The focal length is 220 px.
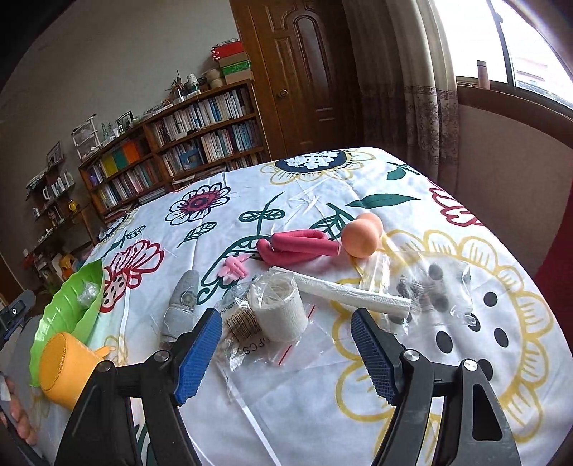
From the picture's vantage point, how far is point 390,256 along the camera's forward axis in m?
0.211

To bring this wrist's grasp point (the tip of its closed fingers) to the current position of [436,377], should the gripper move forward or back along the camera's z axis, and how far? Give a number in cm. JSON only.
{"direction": "back", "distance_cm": 7.0}

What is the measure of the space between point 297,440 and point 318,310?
0.110 metres

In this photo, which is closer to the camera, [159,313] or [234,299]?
[234,299]

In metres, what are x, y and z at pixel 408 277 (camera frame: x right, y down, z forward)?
(0.114, 0.024, 0.186)

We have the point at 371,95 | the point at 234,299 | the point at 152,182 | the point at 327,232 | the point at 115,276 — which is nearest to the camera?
the point at 234,299

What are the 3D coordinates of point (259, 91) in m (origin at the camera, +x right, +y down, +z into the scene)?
(-0.211, -1.182, 1.295)

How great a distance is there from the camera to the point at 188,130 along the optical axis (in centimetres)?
129.6

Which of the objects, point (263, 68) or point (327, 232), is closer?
point (327, 232)

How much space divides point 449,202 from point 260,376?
0.330 m

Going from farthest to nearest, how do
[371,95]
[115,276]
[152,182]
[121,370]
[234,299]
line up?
[152,182] → [371,95] → [115,276] → [234,299] → [121,370]

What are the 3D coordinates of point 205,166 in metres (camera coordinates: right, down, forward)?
(-0.600, -0.627, 1.441)

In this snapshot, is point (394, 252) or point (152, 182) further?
point (152, 182)

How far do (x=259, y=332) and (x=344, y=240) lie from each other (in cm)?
11.9

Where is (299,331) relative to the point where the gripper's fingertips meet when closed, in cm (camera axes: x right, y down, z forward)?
(0.7, 2.3, 2.9)

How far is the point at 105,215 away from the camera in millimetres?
1473

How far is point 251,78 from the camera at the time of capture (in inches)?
44.65

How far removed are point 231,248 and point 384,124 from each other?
1.502 metres

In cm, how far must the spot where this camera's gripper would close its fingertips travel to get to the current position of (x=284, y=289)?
2.3

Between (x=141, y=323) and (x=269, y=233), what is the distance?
0.641 feet

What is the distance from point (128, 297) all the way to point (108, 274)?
117 mm

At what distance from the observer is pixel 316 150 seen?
5.448ft

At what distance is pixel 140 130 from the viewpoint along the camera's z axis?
1.203m

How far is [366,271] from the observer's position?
0.674ft

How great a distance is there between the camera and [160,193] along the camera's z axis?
149.5 cm

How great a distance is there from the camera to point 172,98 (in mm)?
1154

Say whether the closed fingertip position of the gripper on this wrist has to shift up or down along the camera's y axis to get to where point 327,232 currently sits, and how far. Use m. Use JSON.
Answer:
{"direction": "up", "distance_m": 0.060}
